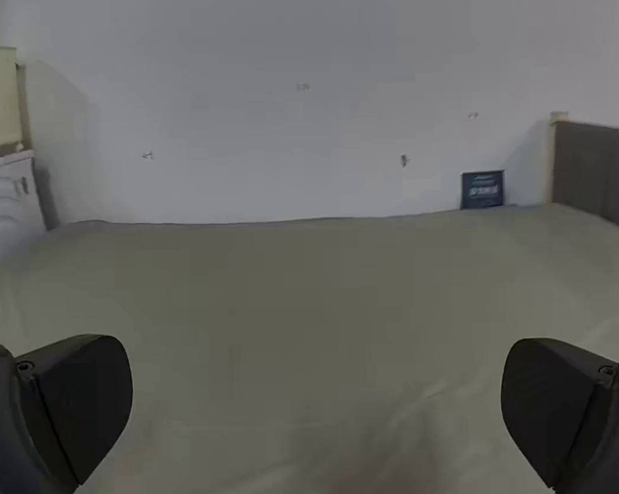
(1) What's the z-distance of point (391, 164) from the camera, in cm? No need to be exact. Tell me briefly.
Solution: Estimated at 114 centimeters.
(2) Tell me by how much point (104, 79) is farther from the camera than point (487, 437). Give it in cm. No need to be exact. Answer in a sentence.
Solution: The gap is 74 centimeters.
(3) By what amount is point (381, 55) deeper than point (473, 421), in cm? No need to be exact. Tell me briefly.
Solution: Close to 62 centimeters.
(4) Okay, point (193, 287) versus point (264, 423): which one's closer to the camera? Answer in a sentence.
Solution: The nearer one is point (264, 423).
